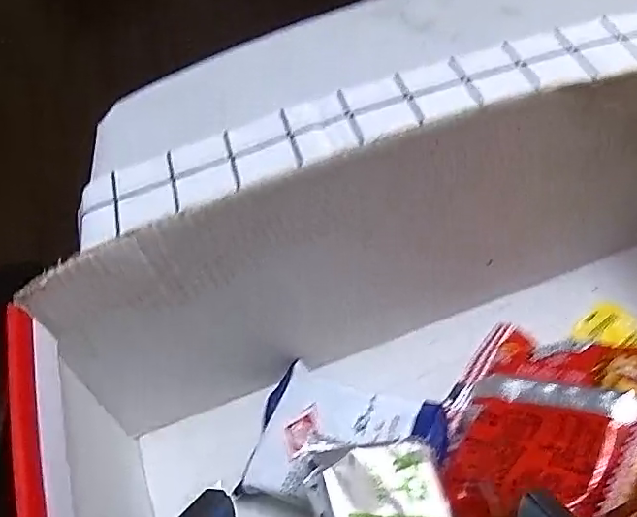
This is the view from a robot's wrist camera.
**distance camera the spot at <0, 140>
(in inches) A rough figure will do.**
74 in

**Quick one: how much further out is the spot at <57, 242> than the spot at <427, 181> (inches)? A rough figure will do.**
50 in

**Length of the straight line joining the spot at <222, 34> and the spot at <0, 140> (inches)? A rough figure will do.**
27 in

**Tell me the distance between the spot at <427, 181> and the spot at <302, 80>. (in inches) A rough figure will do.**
9 in

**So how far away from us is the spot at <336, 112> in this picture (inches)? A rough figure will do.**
18 in

